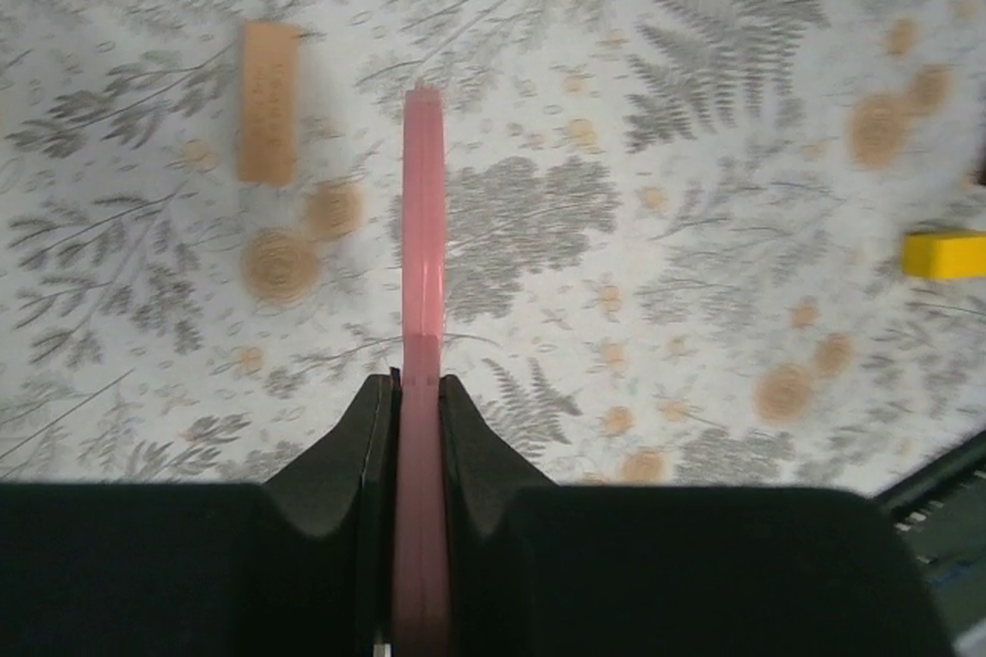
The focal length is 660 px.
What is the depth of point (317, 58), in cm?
32.9
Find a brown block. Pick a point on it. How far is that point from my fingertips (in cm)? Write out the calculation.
Where the fingertips would meet: at (418, 380), depth ≈ 14.9 cm
Brown block: at (269, 45), depth ≈ 31.1 cm
Forward = object depth - fingertip depth = 31.1 - 14.9 = 16.2 cm
Right of the fingertips ≈ -7.3 cm
Down from the fingertips ≈ -13.8 cm
Straight-line distance = sqrt(forward^2 + right^2 + down^2) = sqrt(16.2^2 + (-7.3)^2 + (-13.8)^2) = 22.5 cm
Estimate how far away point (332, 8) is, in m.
0.326
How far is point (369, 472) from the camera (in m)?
0.088
